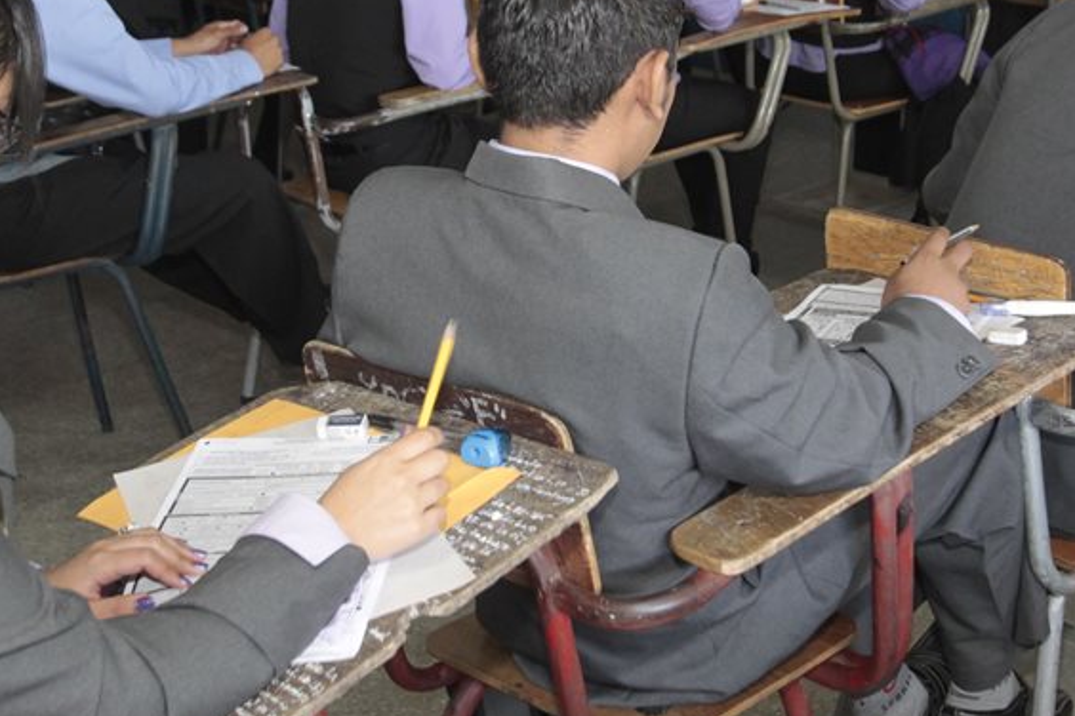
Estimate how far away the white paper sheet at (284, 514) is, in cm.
154.2
